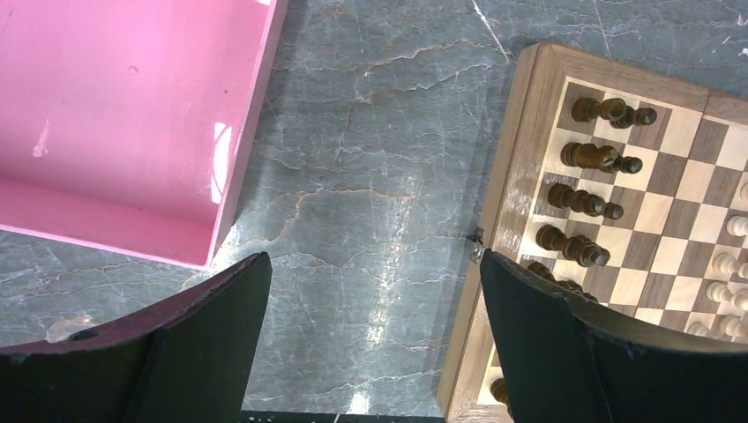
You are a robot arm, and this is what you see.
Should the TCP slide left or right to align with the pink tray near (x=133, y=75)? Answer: left
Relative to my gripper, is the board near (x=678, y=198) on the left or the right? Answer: right
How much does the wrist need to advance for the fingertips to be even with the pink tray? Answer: approximately 12.0 centimeters
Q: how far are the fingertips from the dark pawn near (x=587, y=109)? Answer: approximately 19.4 centimeters
